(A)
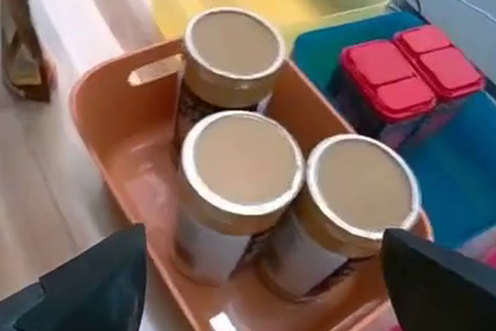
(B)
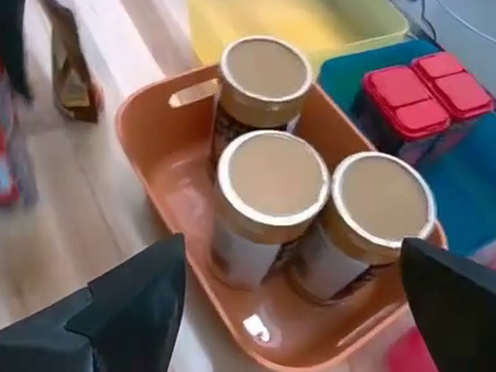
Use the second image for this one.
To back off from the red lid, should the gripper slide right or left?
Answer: left
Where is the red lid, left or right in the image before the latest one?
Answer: right
